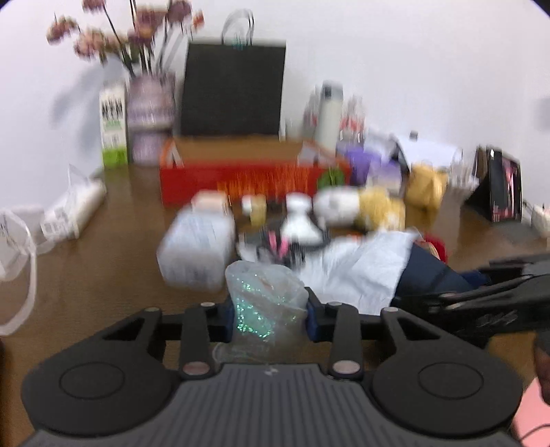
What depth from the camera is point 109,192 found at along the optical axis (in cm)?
42.3

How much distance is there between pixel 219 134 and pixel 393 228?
0.482 metres

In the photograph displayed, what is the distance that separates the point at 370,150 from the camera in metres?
0.570

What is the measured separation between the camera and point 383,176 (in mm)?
505

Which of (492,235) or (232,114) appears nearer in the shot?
(492,235)

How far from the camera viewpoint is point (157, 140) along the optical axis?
580 mm

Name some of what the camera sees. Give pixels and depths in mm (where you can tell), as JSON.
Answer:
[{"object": "brown table", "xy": [102, 261], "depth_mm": 252}, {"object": "crumpled clear plastic bag", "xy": [266, 295]}]

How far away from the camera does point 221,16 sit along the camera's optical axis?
52.0cm

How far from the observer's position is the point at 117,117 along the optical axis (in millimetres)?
528

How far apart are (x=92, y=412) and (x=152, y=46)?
651 millimetres

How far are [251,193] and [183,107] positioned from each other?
33.9cm

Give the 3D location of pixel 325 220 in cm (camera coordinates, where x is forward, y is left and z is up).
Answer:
(34.7, -7.1, 1.3)

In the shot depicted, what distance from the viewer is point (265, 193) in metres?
0.411

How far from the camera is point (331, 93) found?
0.578 m

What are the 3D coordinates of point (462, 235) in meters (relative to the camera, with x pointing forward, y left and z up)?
(0.400, -0.367, -0.009)

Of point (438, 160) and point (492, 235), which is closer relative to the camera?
point (492, 235)

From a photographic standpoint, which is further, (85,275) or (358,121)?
(358,121)

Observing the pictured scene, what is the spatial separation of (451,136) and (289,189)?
0.896m
